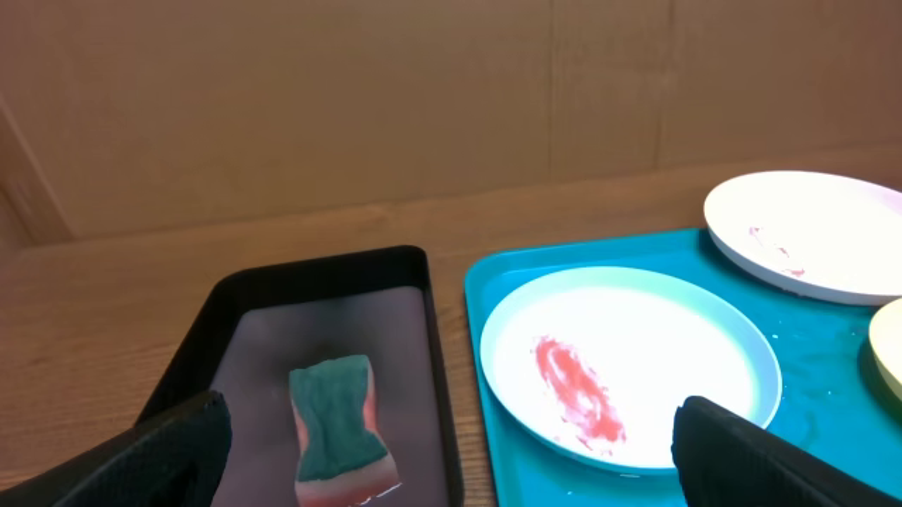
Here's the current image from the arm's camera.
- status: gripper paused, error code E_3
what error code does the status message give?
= the error code is E_3.
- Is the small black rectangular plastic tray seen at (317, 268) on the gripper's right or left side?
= left
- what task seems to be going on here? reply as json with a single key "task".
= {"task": "cleaning stained plates with a sponge"}
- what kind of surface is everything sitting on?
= it all sits on a brown surface that looks like wood.
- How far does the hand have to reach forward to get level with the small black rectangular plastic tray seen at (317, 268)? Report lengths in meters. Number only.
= 0.292
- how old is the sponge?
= i can't tell how old the sponge is from a photo.
